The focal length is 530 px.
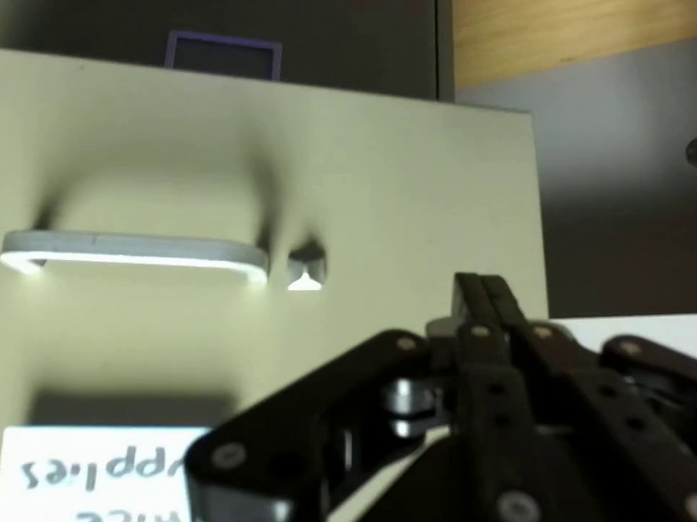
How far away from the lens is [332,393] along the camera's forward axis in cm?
10.5

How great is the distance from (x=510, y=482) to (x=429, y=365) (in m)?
0.052

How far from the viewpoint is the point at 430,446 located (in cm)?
9.3

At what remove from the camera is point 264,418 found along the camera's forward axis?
9.9 centimetres

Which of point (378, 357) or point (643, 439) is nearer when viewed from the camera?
point (643, 439)

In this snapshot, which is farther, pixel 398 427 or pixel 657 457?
pixel 398 427

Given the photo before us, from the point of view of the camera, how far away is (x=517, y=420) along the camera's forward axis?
0.089m

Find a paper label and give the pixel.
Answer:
(101, 471)

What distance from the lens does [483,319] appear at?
0.451 feet

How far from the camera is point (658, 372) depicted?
0.355 feet

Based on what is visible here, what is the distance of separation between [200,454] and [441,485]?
0.040 meters

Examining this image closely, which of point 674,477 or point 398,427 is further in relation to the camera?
point 398,427

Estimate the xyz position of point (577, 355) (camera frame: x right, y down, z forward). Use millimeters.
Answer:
(51, 21, 116)

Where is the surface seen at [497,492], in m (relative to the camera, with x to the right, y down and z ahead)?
(0.020, 0.031, 0.070)

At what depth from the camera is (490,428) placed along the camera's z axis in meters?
0.086

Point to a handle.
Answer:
[133, 249]

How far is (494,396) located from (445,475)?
1.9 cm

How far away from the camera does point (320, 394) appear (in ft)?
0.346

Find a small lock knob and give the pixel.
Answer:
(306,266)

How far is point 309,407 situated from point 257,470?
17 mm
